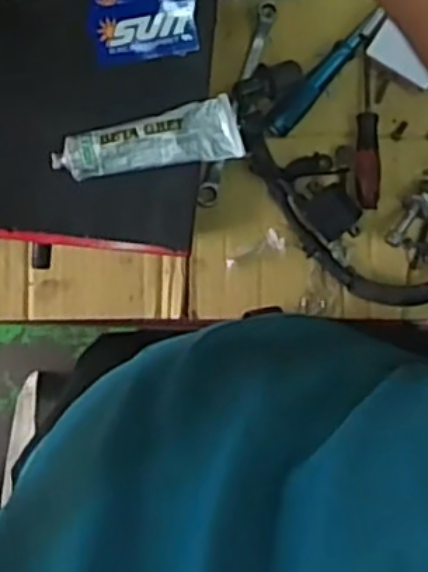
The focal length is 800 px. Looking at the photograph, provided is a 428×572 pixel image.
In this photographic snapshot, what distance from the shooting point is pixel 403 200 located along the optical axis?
0.751 metres

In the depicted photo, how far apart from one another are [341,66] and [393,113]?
6.8cm

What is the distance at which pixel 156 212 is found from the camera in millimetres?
581

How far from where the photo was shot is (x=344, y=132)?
2.406 feet

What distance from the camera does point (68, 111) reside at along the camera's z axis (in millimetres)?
570

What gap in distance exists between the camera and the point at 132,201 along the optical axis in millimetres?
580

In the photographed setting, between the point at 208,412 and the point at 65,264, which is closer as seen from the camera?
the point at 208,412

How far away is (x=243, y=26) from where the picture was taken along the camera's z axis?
713 millimetres

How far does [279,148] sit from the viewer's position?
72.3 centimetres

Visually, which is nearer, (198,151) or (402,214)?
(198,151)

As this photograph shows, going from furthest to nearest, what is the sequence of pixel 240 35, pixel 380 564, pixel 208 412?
pixel 240 35 > pixel 208 412 > pixel 380 564

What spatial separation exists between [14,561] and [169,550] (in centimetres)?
7.9

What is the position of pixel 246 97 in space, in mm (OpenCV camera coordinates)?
(29, -170, 706)

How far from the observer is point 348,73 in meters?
0.724

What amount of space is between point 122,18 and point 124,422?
30.9 centimetres

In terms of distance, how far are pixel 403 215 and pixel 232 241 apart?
0.162 m

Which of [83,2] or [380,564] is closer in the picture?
[380,564]

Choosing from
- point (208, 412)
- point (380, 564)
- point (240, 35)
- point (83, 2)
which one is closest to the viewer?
point (380, 564)

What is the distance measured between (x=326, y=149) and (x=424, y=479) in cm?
50.5

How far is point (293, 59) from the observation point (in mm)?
719

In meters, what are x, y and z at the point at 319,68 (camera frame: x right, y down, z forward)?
(0.097, -0.201, 0.718)

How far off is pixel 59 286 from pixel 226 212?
0.168 meters

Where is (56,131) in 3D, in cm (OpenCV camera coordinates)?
(-11.4, -11.2, 57.1)
